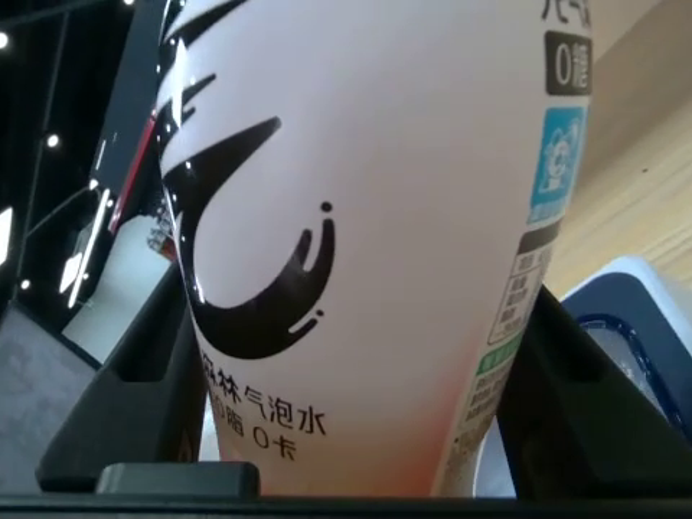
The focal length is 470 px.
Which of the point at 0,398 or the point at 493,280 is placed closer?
the point at 493,280

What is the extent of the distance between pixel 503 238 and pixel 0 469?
35.11 inches

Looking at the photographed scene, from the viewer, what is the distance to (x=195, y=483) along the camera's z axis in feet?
0.192

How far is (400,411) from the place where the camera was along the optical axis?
73mm

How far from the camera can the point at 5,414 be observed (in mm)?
654

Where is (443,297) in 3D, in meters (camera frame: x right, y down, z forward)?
(0.013, 0.005, 0.065)

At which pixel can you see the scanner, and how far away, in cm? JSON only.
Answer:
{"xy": [672, 361], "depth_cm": 11.8}

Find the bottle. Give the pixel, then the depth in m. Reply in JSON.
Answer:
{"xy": [384, 245], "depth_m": 0.060}

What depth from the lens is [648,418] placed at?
0.076 meters

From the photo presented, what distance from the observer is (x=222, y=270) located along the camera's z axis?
2.60 inches

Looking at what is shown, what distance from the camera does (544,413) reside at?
82mm

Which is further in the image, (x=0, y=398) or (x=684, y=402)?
(x=0, y=398)

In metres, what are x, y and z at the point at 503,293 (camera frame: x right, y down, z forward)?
(0.022, 0.005, 0.068)

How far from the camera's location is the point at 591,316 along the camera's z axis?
14.4 centimetres

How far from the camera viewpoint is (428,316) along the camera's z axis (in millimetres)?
66

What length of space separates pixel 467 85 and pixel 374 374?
40mm

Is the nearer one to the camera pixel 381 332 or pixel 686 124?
pixel 381 332

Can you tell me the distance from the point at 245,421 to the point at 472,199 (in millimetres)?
52
